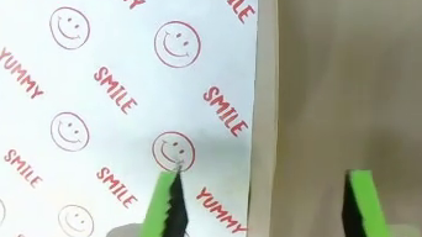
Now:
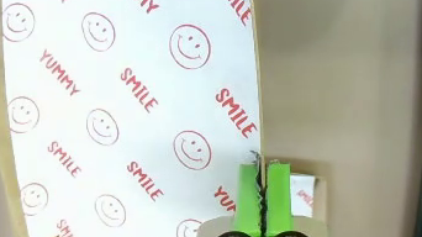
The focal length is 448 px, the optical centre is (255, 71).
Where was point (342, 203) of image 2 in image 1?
out of view
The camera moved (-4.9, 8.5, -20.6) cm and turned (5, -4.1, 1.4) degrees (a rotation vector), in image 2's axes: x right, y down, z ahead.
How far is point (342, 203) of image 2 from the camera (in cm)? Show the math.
Match in image 1: out of view, so can't triangulate
Depth: about 39.6 cm
